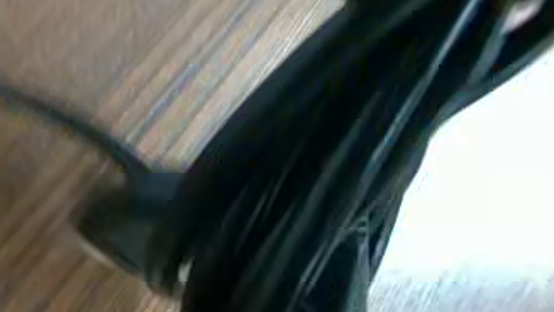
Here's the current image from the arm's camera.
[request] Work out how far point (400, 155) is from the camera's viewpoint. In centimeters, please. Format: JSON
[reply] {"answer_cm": 10.2}
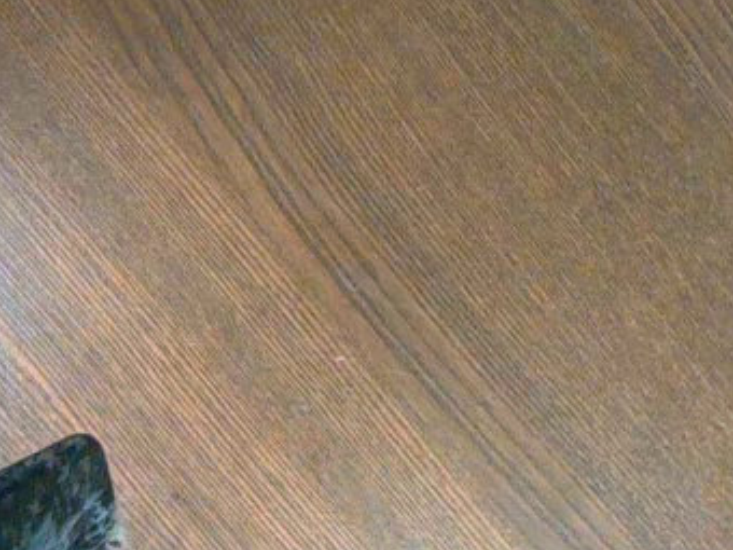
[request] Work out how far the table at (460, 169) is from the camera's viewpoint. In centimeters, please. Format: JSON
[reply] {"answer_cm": 27.4}
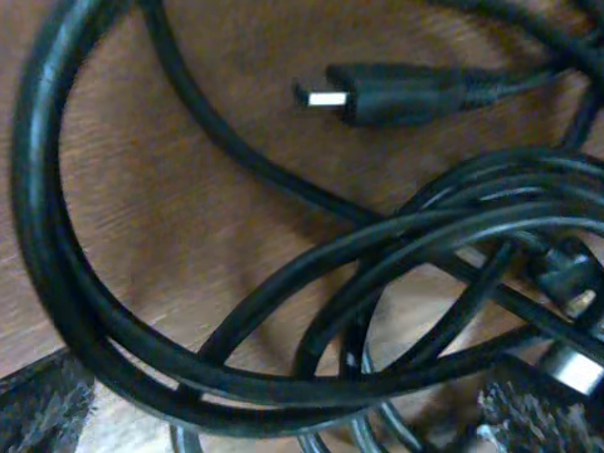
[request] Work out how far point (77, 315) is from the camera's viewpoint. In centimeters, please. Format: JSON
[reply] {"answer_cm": 7.3}
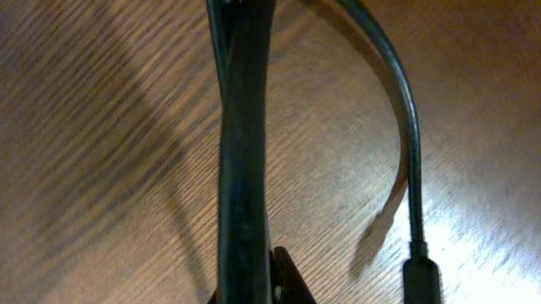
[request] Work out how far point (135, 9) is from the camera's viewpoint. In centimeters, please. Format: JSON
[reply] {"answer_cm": 13.2}
